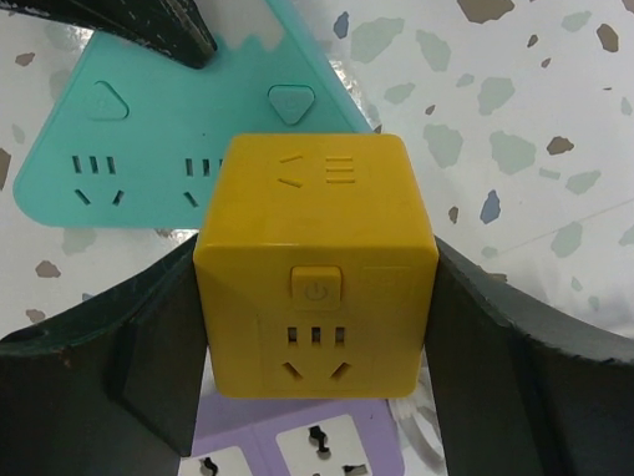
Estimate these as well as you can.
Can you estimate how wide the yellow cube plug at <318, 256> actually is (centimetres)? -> Roughly 5.7 centimetres
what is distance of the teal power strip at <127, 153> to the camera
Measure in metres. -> Roughly 0.180 metres
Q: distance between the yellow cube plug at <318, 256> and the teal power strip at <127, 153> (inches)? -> Roughly 4.0 inches
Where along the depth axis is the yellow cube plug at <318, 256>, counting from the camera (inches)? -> Roughly 4.5 inches
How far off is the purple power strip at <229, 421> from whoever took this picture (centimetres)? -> Roughly 20.9 centimetres
